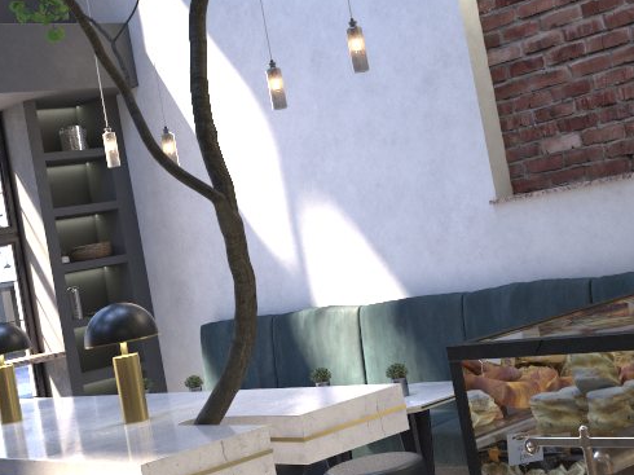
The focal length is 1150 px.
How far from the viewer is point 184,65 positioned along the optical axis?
839 cm

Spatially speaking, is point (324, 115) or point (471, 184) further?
point (324, 115)

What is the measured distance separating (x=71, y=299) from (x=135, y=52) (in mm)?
1951

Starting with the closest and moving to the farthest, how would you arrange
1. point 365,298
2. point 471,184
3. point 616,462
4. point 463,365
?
point 616,462 → point 463,365 → point 471,184 → point 365,298

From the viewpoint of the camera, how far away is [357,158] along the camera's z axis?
7.11 m

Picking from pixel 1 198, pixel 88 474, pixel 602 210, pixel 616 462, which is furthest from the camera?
pixel 1 198

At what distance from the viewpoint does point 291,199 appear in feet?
25.1

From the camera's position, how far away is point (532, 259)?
6163mm

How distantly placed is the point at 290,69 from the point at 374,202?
1120 millimetres

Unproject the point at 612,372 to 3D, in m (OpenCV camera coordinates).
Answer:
(0.51, 0.23, 1.97)

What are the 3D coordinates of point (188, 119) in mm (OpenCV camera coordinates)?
(-943, -867, 8442)

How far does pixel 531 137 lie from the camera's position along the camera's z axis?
624 centimetres

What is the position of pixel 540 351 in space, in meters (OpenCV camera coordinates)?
(0.41, 0.21, 2.08)

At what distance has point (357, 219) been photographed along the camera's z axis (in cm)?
719

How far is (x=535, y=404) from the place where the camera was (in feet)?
6.92

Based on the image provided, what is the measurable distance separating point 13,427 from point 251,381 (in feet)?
11.1

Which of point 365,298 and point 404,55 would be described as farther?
point 365,298

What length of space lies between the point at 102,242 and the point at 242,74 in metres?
2.20

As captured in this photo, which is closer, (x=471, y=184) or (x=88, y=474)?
(x=88, y=474)

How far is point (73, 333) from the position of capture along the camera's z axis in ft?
28.5

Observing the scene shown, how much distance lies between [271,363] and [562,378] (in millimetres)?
5775

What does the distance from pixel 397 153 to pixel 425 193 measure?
31 cm

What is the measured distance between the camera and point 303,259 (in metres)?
7.65
